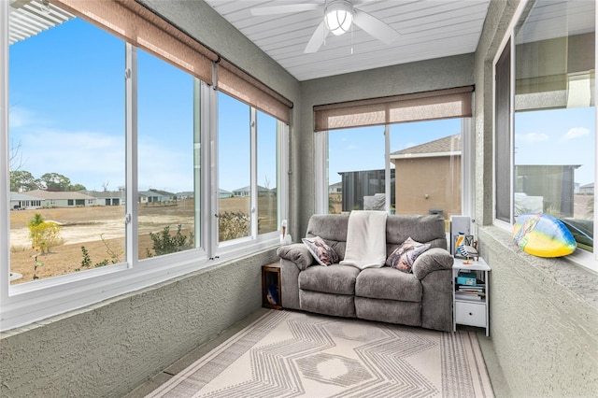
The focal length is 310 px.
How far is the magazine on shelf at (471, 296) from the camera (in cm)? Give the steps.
Edges: (454, 295), (484, 297)
Physical size ≈ 25.5 cm
Apparent size = √((484 - 454)² + (297 - 295)²) = 30 px
Distance = focal length × physical size / apparent size = 310 × 25.5 / 30 = 263.5 cm
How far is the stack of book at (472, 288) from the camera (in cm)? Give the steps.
Edges: (455, 286), (485, 286)
Physical size ≈ 26.2 cm
Apparent size = 485 - 455 = 30 px
Distance = focal length × physical size / apparent size = 310 × 26.2 / 30 = 270.7 cm
